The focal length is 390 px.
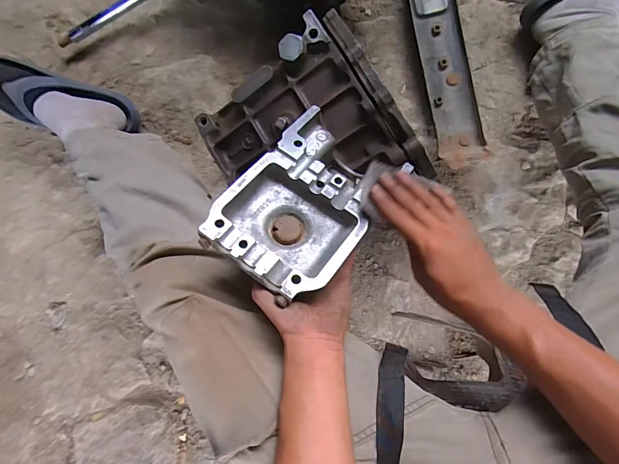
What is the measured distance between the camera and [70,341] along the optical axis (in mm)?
716

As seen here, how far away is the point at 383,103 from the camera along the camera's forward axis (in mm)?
476

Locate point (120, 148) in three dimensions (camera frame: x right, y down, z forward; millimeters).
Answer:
(-281, -124, 575)

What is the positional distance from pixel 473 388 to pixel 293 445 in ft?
0.786

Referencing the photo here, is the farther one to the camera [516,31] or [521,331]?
[516,31]

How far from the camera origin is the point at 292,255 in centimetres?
39.4

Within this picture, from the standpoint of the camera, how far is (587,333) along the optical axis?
35.7 cm

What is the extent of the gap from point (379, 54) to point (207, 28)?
0.315 metres

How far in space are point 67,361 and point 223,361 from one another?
1.655 ft

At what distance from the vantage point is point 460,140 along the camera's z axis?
2.131 feet

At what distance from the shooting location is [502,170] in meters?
0.673

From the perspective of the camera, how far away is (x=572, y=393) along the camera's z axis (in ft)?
0.935

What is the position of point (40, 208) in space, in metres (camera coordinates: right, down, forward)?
(-0.505, -0.044, 0.727)

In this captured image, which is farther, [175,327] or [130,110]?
[130,110]

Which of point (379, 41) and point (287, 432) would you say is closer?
point (287, 432)

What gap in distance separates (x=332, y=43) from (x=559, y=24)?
0.383 meters

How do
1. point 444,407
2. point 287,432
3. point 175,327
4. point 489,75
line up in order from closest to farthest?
point 287,432
point 444,407
point 175,327
point 489,75

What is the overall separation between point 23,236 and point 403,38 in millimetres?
785

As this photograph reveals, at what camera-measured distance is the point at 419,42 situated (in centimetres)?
64.7

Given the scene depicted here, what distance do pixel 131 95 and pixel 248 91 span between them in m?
0.312

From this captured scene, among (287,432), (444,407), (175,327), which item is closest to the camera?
(287,432)

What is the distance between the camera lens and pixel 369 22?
2.228 feet

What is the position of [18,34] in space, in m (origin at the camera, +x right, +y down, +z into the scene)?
(-0.557, -0.378, 0.738)
